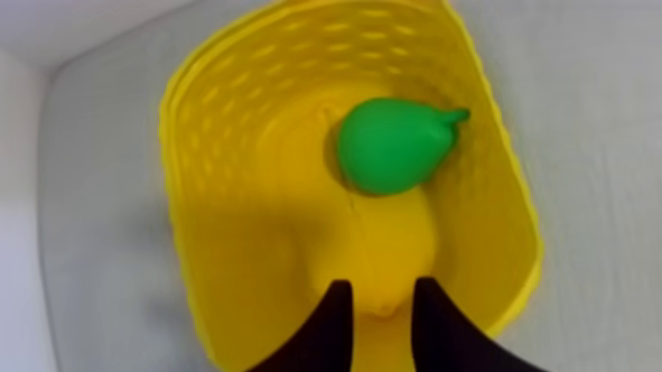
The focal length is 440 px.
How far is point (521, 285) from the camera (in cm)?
19.4
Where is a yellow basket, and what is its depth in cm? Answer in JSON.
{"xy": [280, 233], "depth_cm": 30.5}
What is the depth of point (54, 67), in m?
0.380
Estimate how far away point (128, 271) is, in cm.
34.4
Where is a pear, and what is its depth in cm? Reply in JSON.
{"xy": [398, 133], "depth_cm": 25.2}
